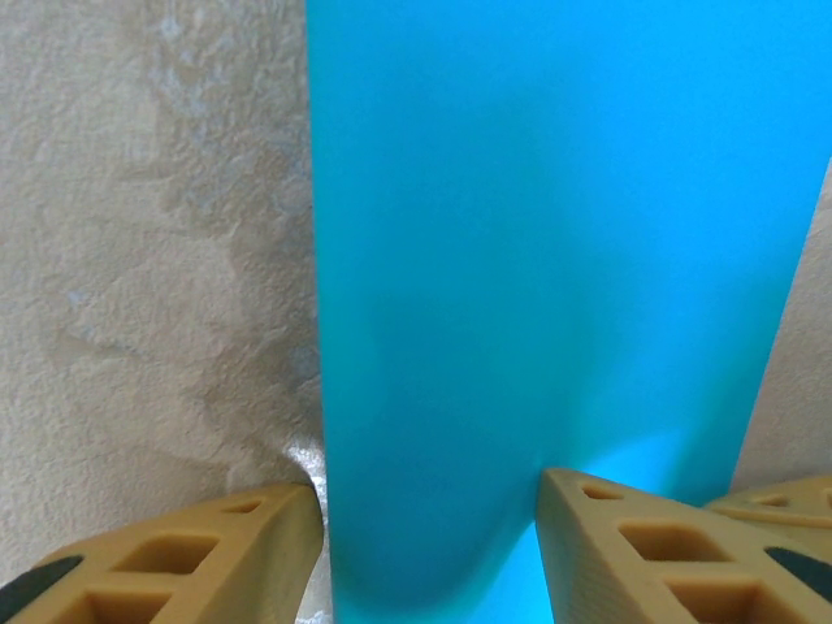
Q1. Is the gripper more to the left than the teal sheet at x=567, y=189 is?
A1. Yep.

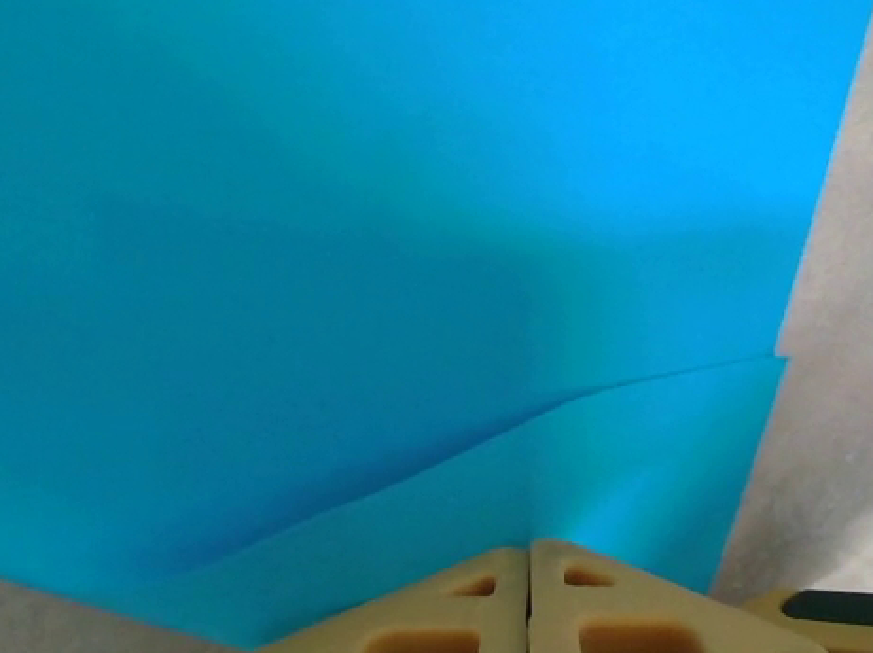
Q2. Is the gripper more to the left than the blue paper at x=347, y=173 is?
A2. Nope.

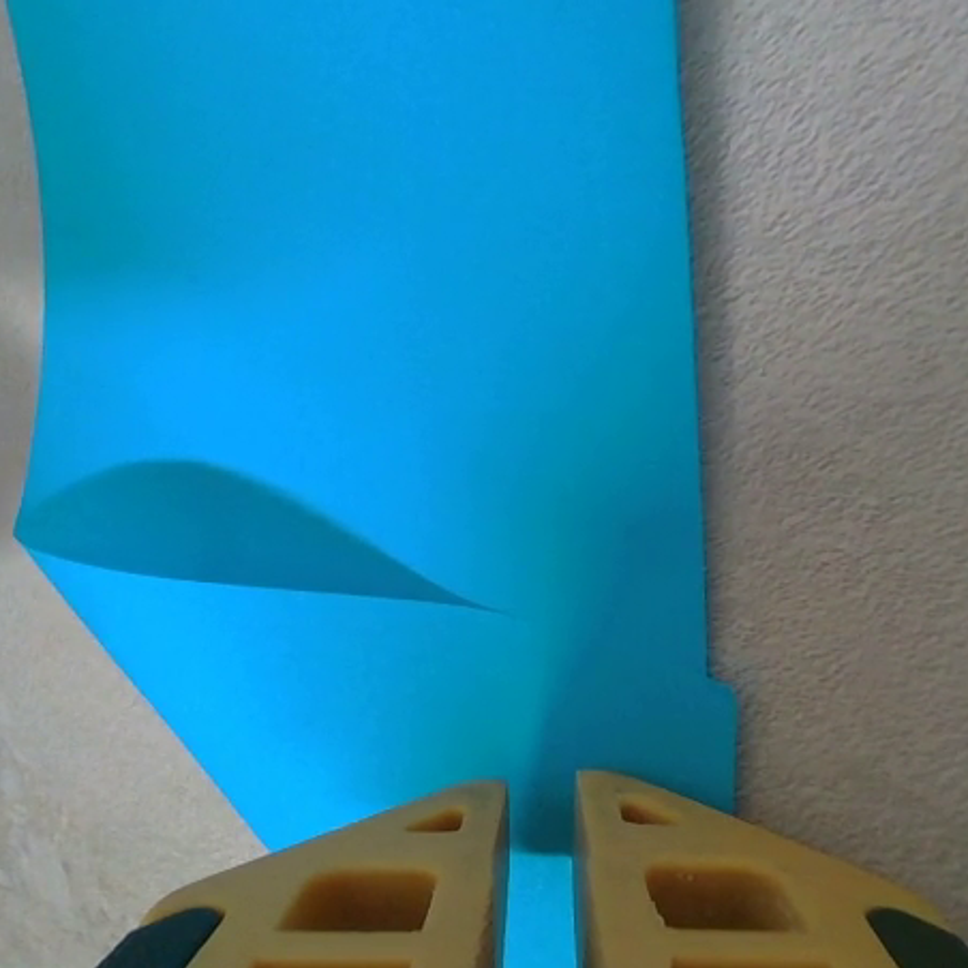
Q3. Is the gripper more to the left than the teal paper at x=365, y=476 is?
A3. Nope.

